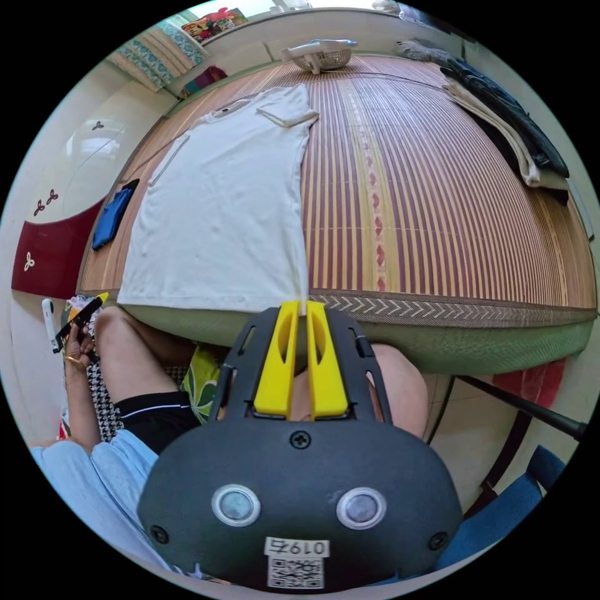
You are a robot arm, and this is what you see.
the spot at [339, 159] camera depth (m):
0.27
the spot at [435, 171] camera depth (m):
0.21
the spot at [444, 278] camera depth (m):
0.20
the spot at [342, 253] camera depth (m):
0.25
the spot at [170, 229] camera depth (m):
0.36
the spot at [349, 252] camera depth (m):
0.25
